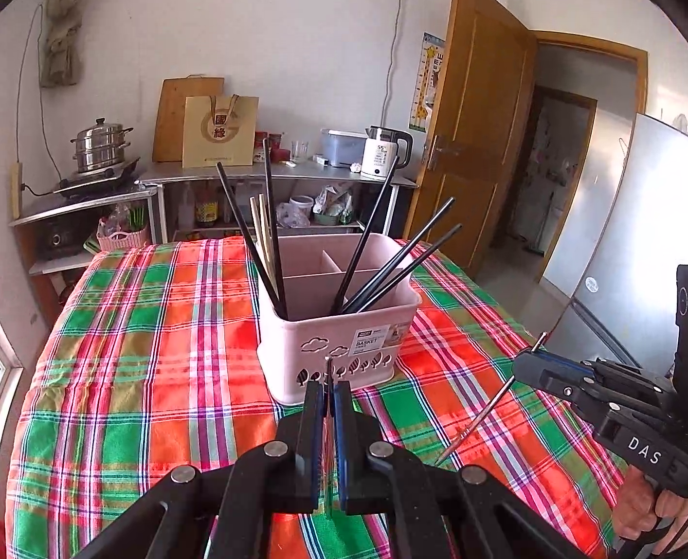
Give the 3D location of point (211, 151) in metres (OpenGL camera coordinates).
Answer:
(-0.543, 0.556, -1.092)

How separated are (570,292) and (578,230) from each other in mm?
591

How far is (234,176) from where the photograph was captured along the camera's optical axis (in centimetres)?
101.2

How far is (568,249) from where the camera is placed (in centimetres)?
224.2

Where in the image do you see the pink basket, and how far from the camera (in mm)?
[334,342], 262 mm

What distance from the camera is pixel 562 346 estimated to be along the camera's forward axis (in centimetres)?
89.6

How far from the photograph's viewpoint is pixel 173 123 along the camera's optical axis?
111.7 cm

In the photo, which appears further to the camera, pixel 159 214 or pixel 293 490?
pixel 159 214

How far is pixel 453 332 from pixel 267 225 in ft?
1.067

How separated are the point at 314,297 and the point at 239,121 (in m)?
1.127

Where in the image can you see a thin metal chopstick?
(330, 375)

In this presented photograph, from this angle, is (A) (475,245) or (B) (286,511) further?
(A) (475,245)

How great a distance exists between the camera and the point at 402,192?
1368 mm

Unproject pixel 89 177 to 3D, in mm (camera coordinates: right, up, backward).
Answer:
(-962, 432, -791)

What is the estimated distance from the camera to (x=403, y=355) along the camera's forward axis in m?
0.371

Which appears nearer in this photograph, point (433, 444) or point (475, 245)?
point (433, 444)

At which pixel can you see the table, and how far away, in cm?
(140, 361), 27.6 cm

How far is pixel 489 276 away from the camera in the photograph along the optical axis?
240.2cm

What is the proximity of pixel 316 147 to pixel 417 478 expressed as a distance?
1643 millimetres

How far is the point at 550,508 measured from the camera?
19.0 centimetres
